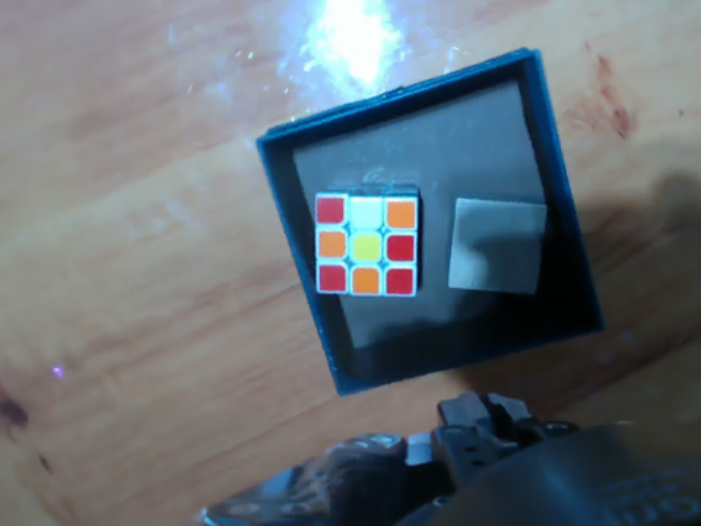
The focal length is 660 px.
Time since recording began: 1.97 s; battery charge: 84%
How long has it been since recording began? It has been 1.97 s since recording began.
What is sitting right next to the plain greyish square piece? A multicoloured puzzle cube is next to it, on its left.
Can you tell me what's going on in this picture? An open dark blue box sits on a wooden surface, holding a multicoloured puzzle cube and a plain greyish block. Part of a dark gripper shows along the bottom edge, and a bright light reflects off the wood at the top.
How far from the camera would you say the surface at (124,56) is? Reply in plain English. The depth is 407 mm.
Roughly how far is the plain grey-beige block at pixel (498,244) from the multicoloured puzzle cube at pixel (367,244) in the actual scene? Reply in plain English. Just about 71 mm.
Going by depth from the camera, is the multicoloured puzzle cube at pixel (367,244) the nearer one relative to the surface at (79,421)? Yes.
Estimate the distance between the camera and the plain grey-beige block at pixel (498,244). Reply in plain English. Somewhere near 356 mm.
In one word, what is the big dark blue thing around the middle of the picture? Box
